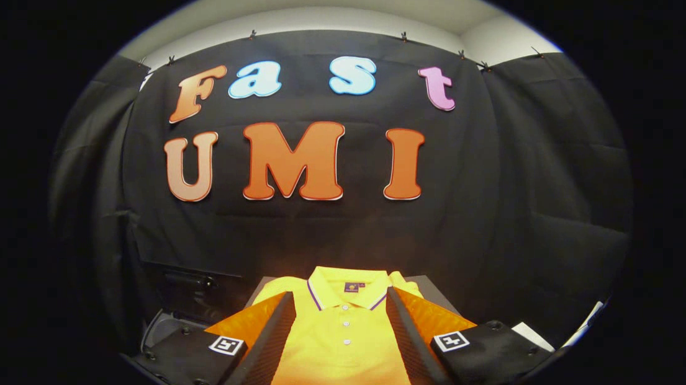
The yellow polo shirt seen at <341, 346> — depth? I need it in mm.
192 millimetres.
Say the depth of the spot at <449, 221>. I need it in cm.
83.0 centimetres.
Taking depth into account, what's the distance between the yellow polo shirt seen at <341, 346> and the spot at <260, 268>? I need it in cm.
66.7 centimetres.
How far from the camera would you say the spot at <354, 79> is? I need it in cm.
77.3 centimetres.
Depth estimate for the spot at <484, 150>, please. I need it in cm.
83.0 centimetres.
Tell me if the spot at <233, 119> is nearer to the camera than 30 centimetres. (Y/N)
N.
